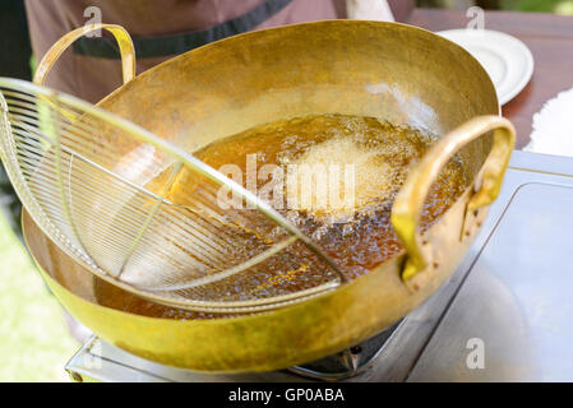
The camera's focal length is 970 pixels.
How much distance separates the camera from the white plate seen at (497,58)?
About 107.0 centimeters
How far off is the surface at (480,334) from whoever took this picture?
About 72.6 centimeters
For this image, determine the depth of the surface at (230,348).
About 63.6 centimeters
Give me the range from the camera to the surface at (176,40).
About 102.4 centimeters
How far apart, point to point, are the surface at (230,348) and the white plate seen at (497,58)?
About 57.2 centimeters
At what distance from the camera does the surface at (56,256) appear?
About 72.9 centimeters
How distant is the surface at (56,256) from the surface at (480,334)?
About 32.5 centimeters
